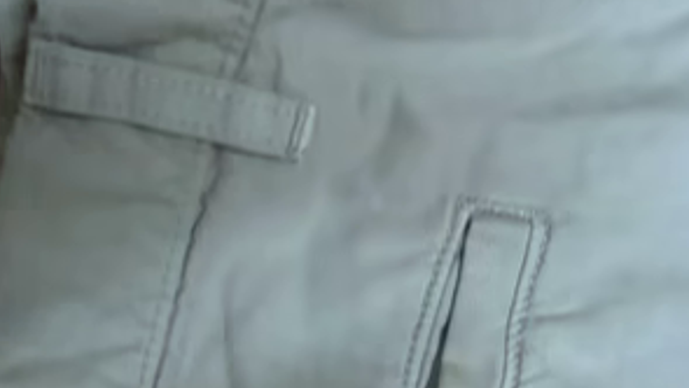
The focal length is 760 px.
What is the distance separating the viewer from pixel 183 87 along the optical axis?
18.0 centimetres

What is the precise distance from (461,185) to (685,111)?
69mm

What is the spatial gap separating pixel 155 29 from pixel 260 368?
0.086 meters

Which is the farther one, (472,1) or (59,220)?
(472,1)

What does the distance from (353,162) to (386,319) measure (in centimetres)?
4.1

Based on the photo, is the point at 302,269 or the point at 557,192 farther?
the point at 557,192

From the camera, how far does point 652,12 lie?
0.218 metres

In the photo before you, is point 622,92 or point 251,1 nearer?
point 251,1

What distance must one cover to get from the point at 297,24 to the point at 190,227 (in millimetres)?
57

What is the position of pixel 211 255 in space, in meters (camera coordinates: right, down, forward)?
(-0.033, 0.015, 0.182)

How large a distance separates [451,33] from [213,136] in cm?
6.7

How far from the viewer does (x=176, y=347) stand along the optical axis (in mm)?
179

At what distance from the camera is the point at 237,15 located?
187mm

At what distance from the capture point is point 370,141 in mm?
197

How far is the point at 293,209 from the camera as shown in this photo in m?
0.189

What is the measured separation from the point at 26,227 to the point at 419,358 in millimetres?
102

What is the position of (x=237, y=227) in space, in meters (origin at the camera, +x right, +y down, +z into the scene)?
(-0.027, 0.008, 0.184)

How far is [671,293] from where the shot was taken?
21.7 centimetres

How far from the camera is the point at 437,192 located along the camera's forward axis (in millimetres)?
200

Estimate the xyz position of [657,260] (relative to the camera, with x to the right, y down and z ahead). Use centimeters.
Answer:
(8.6, 1.9, 21.7)

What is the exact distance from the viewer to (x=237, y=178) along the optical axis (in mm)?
185
